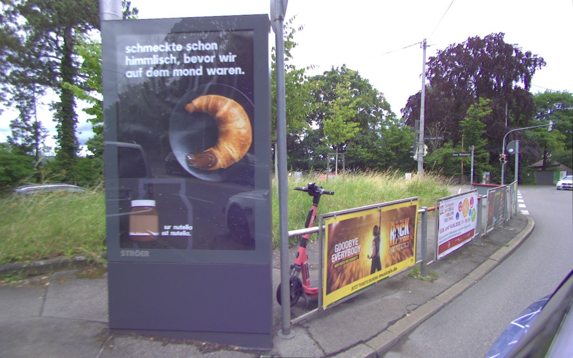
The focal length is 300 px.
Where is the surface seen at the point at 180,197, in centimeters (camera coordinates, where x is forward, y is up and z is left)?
(249, -18, 86)

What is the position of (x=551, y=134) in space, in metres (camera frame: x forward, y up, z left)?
(33.93, 4.48, -30.80)

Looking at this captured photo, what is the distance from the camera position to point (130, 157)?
249 cm

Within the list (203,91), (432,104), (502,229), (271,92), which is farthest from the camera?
(432,104)

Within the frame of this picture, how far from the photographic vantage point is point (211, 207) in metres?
5.27

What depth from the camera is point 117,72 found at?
8.12 ft

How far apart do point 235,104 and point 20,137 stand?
55542 mm

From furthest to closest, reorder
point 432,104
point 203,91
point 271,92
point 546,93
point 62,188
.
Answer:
point 546,93, point 432,104, point 62,188, point 271,92, point 203,91

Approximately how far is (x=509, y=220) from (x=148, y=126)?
9460mm

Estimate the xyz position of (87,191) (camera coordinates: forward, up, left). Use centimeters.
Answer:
(519, -26, 342)

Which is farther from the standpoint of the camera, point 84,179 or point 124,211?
point 84,179

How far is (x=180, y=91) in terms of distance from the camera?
94.7 inches

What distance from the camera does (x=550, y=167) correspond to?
134 feet

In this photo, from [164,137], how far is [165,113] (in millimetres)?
192

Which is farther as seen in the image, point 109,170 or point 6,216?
point 6,216

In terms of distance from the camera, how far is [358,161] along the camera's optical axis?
103 ft

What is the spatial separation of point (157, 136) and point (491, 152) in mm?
38386

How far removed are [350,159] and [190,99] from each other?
102ft

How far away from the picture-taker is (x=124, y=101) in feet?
8.05

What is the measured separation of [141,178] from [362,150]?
2946 centimetres

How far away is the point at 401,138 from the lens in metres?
31.4

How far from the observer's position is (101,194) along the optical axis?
17.7ft

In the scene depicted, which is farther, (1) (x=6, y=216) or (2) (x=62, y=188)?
(2) (x=62, y=188)
